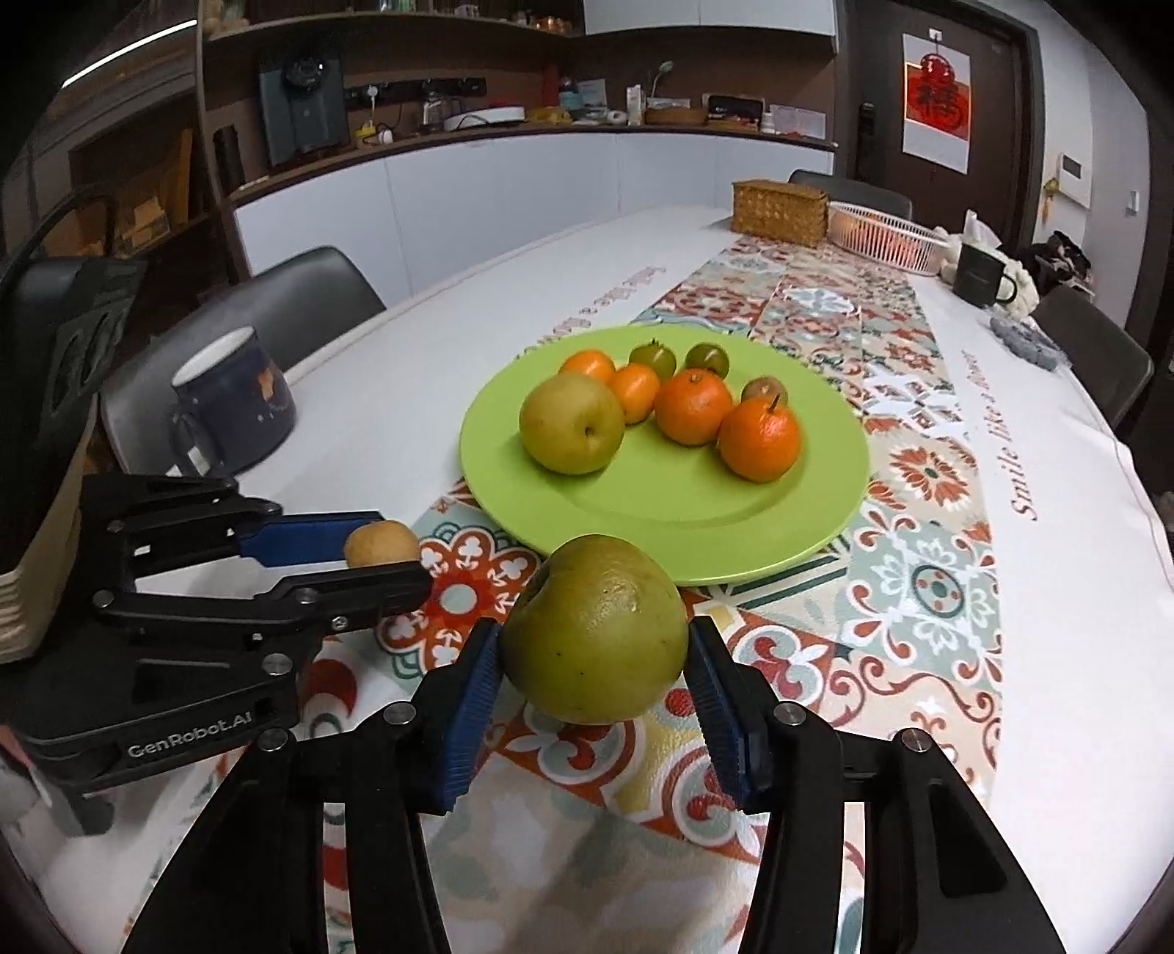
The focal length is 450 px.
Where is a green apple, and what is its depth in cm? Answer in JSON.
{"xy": [596, 630], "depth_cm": 9.4}
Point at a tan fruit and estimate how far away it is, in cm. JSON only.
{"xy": [380, 545], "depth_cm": 14.0}
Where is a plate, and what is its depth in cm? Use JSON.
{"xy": [660, 529], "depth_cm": 18.9}
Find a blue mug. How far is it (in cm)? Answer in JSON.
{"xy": [235, 408], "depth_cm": 23.2}
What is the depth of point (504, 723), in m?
0.145
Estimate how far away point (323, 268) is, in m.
0.425
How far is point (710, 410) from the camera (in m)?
0.217
